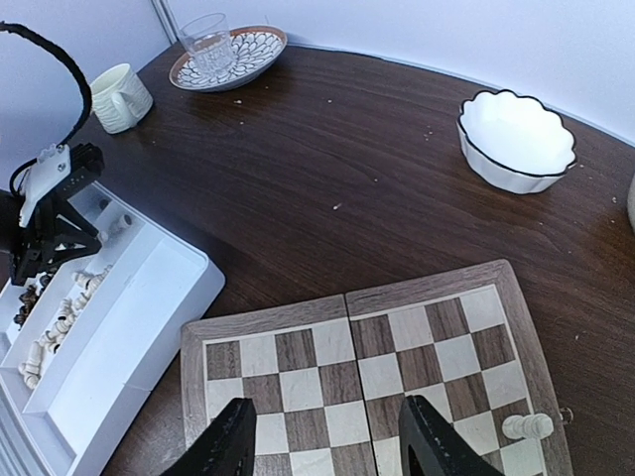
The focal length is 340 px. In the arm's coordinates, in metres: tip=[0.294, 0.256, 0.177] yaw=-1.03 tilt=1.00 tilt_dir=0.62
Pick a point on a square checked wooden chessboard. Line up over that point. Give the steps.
Square checked wooden chessboard: at (327, 372)
Going straight down, the gripper lands at: (356, 424)
Gap right in the picture ≈ -0.019 m
Gap up in the picture ≈ 0.039 m
Picture right, in the arm's axes = (cos(yaw), sin(yaw)) = (cos(-1.03), sin(-1.03)) = (0.515, -0.857)
Picture up, in the arm's axes = (-sin(yaw), cos(yaw)) = (0.857, 0.515)
Move = gap right * picture right + gap up * picture up = -0.019 * (0.515, -0.857) + 0.039 * (0.857, 0.515) = (0.024, 0.036) m
Goal = tip + move = (0.294, 0.256) + (0.024, 0.036) = (0.318, 0.292) m
Distance to move = sqrt(0.024^2 + 0.036^2) = 0.043 m
Already lined up (within 0.02 m)? 0.043 >= 0.02, so no
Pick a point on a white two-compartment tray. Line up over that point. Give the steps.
White two-compartment tray: at (162, 283)
Going straight down, the gripper lands at: (356, 424)
Gap right in the picture ≈ -0.189 m
Gap up in the picture ≈ 0.130 m
Picture right, in the arm's axes = (cos(yaw), sin(yaw)) = (cos(-1.03), sin(-1.03)) = (0.515, -0.857)
Picture up, in the arm's axes = (-sin(yaw), cos(yaw)) = (0.857, 0.515)
Move = gap right * picture right + gap up * picture up = -0.189 * (0.515, -0.857) + 0.130 * (0.857, 0.515) = (0.014, 0.229) m
Goal = tip + move = (0.294, 0.256) + (0.014, 0.229) = (0.308, 0.485) m
Distance to move = sqrt(0.014^2 + 0.229^2) = 0.229 m
Already lined up (within 0.02 m)? 0.229 >= 0.02, so no
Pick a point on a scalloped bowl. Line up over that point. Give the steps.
Scalloped bowl: at (517, 144)
Going straight down, the gripper lands at: (356, 424)
Gap right in the picture ≈ 0.210 m
Gap up in the picture ≈ 0.268 m
Picture right, in the arm's axes = (cos(yaw), sin(yaw)) = (cos(-1.03), sin(-1.03)) = (0.515, -0.857)
Picture up, in the arm's axes = (-sin(yaw), cos(yaw)) = (0.857, 0.515)
Move = gap right * picture right + gap up * picture up = 0.210 * (0.515, -0.857) + 0.268 * (0.857, 0.515) = (0.338, -0.042) m
Goal = tip + move = (0.294, 0.256) + (0.338, -0.042) = (0.632, 0.214) m
Distance to move = sqrt(0.338^2 + (-0.042)^2) = 0.341 m
Already lined up (within 0.02 m)? 0.341 >= 0.02, so no
